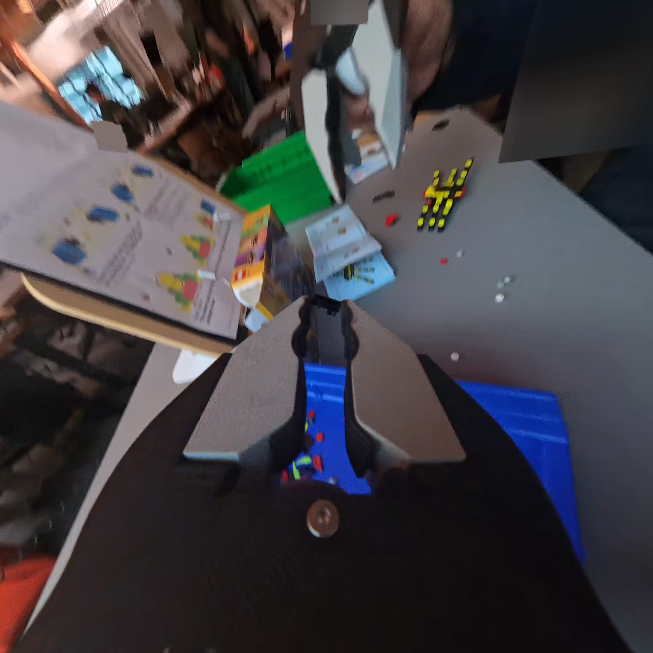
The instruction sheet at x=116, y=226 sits 0.33 m from the camera.
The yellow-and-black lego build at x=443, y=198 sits 0.44 m from the camera.
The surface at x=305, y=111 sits 0.22 m from the camera.
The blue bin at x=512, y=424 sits 0.19 m from the camera.
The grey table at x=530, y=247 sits 0.34 m from the camera.
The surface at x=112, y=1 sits 3.99 m from the camera.
